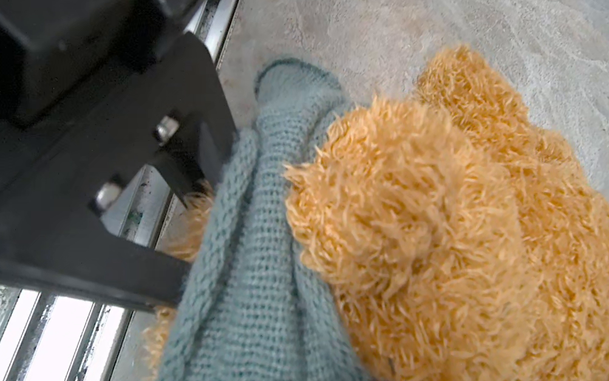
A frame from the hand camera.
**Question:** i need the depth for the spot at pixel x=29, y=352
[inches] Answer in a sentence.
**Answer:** The spot at pixel x=29, y=352 appears at a camera distance of 10 in.

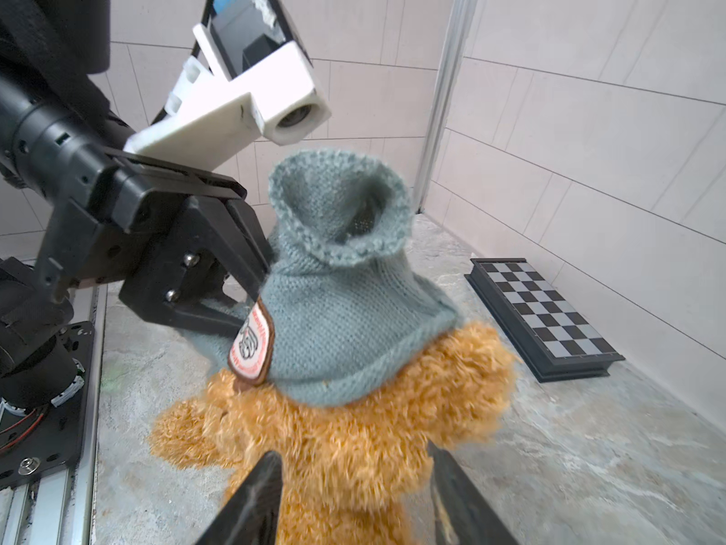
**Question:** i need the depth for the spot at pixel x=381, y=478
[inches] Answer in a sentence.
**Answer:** The spot at pixel x=381, y=478 appears at a camera distance of 5 in.

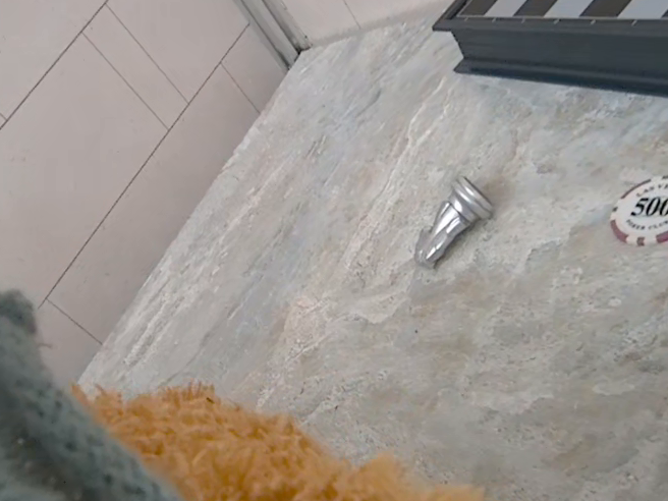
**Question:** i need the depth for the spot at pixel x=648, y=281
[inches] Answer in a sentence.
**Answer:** The spot at pixel x=648, y=281 appears at a camera distance of 13 in.

